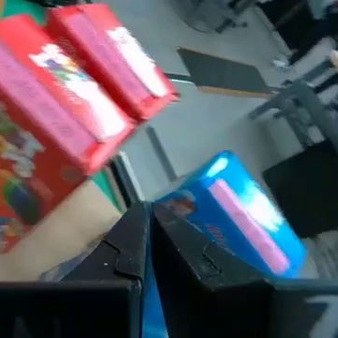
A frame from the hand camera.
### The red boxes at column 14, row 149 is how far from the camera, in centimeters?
I'd estimate 11.8 centimeters.

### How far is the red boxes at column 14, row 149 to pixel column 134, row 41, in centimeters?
Roughly 8.9 centimeters in a straight line.

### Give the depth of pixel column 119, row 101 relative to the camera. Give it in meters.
Somewhere near 0.145 meters.

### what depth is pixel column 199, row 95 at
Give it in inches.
Its depth is about 98.1 inches.

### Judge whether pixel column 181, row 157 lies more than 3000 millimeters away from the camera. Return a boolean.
false

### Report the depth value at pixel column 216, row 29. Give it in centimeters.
Its depth is about 335.9 centimeters.

